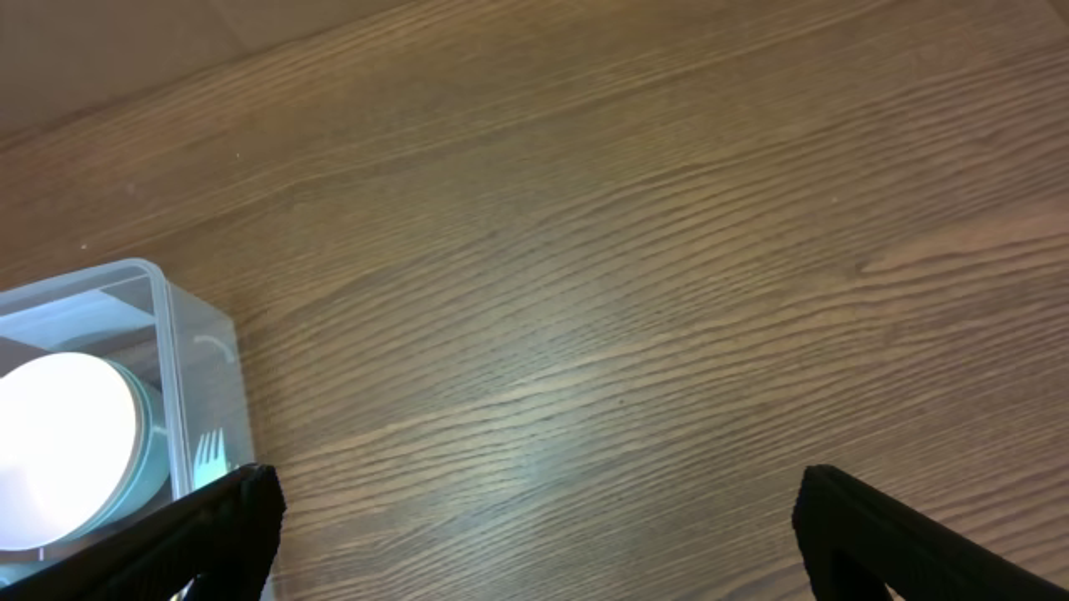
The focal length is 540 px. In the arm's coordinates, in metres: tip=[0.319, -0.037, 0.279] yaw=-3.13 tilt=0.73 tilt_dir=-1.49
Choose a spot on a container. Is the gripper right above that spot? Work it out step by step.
Container: pixel (106, 311)
Spot straight below the gripper: (559, 473)
Gap right in the picture ~ -0.310 m
Gap up in the picture ~ 0.106 m
Picture right, in the arm's axes = (cos(yaw), sin(yaw)) = (cos(-3.13), sin(-3.13)) = (-1.000, -0.012)
Picture up, in the arm's axes = (-sin(yaw), cos(yaw)) = (0.012, -1.000)
Move = gap right * picture right + gap up * picture up = -0.310 * (-1.000, -0.012) + 0.106 * (0.012, -1.000) = (0.311, -0.102) m
Target = tip + move = (0.319, -0.037) + (0.311, -0.102) = (0.630, -0.139) m
Distance to move = sqrt(0.311**2 + (-0.102)**2) = 0.327 m
Lined up (within 0.02 m)? 0.327 >= 0.02, so no
